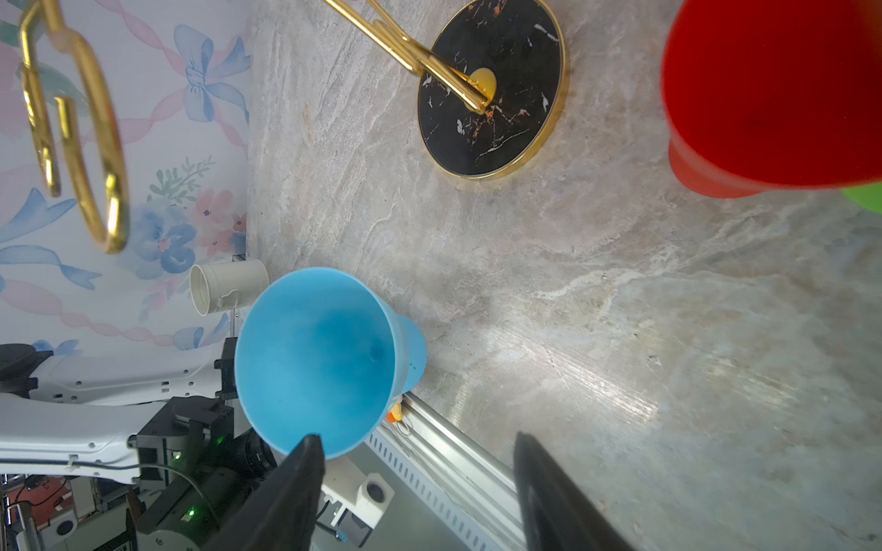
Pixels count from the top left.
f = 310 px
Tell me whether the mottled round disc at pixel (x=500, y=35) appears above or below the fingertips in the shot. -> The mottled round disc at pixel (x=500, y=35) appears above the fingertips in the shot.
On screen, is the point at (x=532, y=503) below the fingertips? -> Yes.
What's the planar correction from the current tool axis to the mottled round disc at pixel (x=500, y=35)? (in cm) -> The gripper should go 8.1 cm to the right and 14.5 cm up.
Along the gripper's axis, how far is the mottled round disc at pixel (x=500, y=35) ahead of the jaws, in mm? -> It's 283 mm.
